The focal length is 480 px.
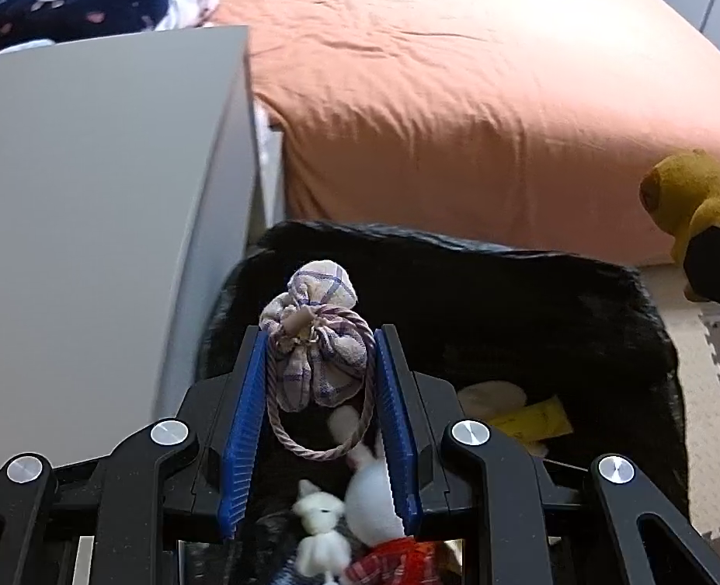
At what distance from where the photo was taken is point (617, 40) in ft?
3.515

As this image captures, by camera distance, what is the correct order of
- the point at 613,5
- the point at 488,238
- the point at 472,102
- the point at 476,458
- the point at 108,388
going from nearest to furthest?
the point at 476,458 < the point at 108,388 < the point at 472,102 < the point at 488,238 < the point at 613,5

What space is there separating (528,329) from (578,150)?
2.055ft

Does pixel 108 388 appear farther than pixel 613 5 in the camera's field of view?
No

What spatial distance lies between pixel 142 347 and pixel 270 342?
11.9cm

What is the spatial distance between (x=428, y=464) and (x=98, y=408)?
0.170m

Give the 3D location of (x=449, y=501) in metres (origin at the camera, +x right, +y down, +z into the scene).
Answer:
(0.015, 0.035, 0.073)

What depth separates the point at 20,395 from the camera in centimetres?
18.5

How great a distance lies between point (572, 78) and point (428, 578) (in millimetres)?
1005

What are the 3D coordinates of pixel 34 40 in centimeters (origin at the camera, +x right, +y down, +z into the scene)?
(-40.4, -30.5, 43.1)

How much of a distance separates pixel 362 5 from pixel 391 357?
1.183 m

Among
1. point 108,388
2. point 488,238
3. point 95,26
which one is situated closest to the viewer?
point 108,388

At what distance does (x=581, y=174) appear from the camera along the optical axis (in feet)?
2.935

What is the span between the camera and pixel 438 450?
0.083 meters

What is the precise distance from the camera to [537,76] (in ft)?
3.008

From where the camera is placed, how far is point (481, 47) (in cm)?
96.6

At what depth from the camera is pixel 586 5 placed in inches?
46.92

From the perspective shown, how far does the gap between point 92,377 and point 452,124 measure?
2.576 feet

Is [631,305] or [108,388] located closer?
[108,388]

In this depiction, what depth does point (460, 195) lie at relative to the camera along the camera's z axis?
3.008 feet

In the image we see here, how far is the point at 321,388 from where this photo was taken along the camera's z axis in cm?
11.8

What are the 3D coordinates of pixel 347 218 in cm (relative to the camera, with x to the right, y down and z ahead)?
(-2.4, -14.7, 94.8)
